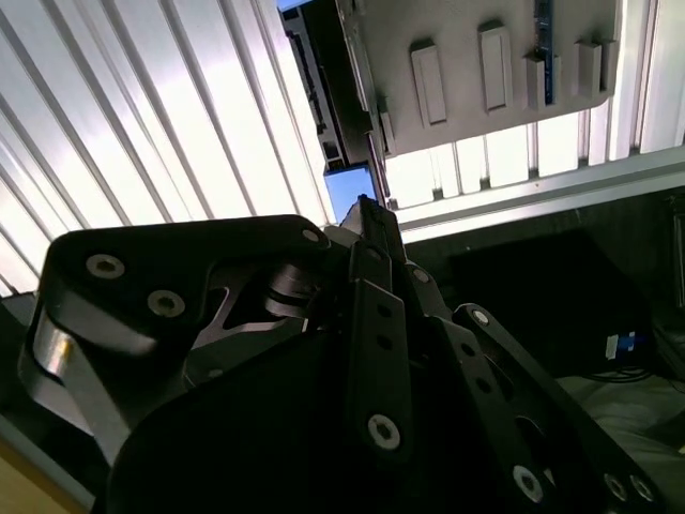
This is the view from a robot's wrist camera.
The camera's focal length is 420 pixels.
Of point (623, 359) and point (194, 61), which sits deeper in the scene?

Point (623, 359).

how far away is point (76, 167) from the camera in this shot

Looks like 36 centimeters.

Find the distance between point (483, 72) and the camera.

30 centimeters from the camera.

